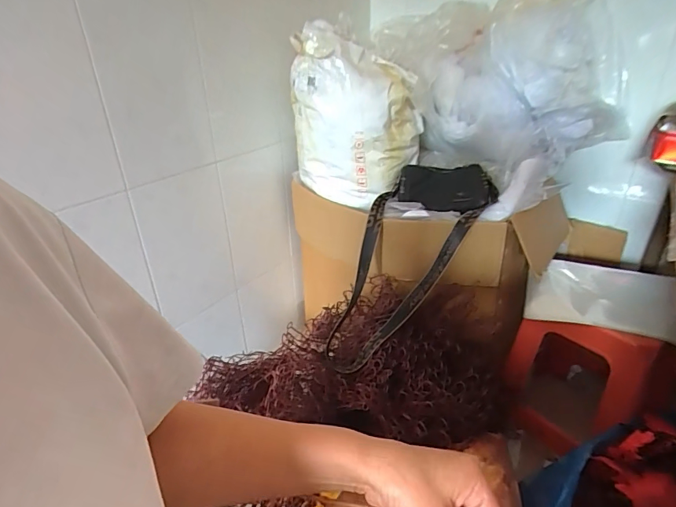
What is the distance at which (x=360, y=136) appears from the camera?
1039 mm

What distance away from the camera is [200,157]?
1.14m

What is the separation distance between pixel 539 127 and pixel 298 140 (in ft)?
2.15

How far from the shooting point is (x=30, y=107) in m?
0.75

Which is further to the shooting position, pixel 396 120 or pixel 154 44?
pixel 396 120

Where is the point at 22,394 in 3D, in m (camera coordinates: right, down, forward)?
(-0.136, 0.061, 0.182)

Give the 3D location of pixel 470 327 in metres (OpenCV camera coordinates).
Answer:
(0.345, 0.194, 1.098)

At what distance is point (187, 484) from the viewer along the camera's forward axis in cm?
33.6

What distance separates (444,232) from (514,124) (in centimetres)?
38.7

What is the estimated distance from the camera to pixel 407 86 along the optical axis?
107.4 centimetres

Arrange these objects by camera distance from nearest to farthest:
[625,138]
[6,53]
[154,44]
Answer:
1. [6,53]
2. [154,44]
3. [625,138]

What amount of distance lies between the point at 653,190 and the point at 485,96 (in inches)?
25.62

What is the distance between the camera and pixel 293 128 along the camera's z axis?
48.04 inches

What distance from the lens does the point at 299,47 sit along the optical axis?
105.8 cm

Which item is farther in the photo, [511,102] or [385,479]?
[511,102]

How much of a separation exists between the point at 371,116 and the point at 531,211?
522 millimetres

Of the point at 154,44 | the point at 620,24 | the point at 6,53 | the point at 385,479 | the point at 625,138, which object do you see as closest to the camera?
the point at 385,479

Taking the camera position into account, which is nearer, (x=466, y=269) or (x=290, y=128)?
(x=466, y=269)

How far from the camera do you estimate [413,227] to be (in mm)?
1024

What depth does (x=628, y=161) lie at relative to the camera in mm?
1262

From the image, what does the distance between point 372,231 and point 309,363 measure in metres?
0.37

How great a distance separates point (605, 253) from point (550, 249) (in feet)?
0.52

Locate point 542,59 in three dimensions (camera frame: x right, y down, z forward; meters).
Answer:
(0.489, -0.464, 1.010)
